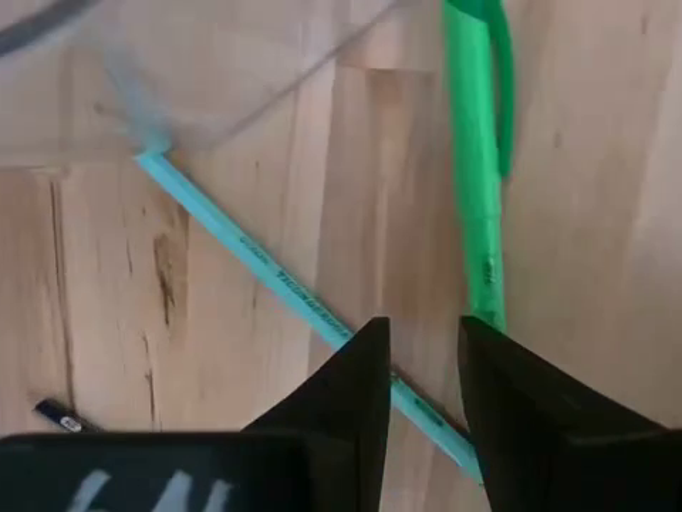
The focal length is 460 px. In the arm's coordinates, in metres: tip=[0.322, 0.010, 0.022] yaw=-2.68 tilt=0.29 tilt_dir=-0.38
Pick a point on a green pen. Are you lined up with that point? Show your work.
Green pen: at (479, 41)
Going straight down, the gripper lands at: (441, 303)
Offset right in the image ≈ 0.009 m
Offset up in the image ≈ 0.072 m
Image right, in the arm's axes = (cos(yaw), sin(yaw)) = (cos(-2.68), sin(-2.68)) = (-0.895, -0.445)
Image up, in the arm's axes = (-sin(yaw), cos(yaw)) = (0.445, -0.895)
Move = offset right × image right + offset up × image up = 0.009 × (-0.895, -0.445) + 0.072 × (0.445, -0.895) = (0.024, -0.068) m
Target = tip + move = (0.322, 0.010) + (0.024, -0.068) = (0.346, -0.058) m
Length of the move = √(0.024² + (-0.068)²) = 0.072 m
Lined up (within 0.02 m)? 0.072 ≥ 0.02, so no
